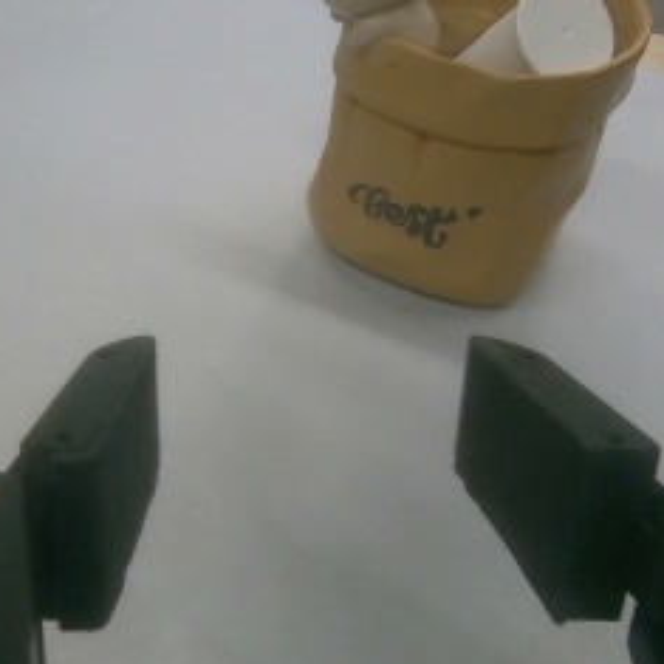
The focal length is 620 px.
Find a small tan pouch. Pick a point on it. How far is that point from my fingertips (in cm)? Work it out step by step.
Where the fingertips would meet: at (305, 375), depth ≈ 11.2 cm
Small tan pouch: at (470, 170), depth ≈ 15.9 cm
Ahead = object depth - fingertip depth = 15.9 - 11.2 = 4.7 cm
Right of the fingertips ≈ 4.7 cm
Down from the fingertips ≈ -5.0 cm
Straight-line distance = sqrt(ahead^2 + right^2 + down^2) = sqrt(4.7^2 + 4.7^2 + (-5.0)^2) = 8.3 cm
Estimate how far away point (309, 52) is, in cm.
32.4
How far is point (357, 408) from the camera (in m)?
0.175
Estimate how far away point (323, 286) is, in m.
0.207
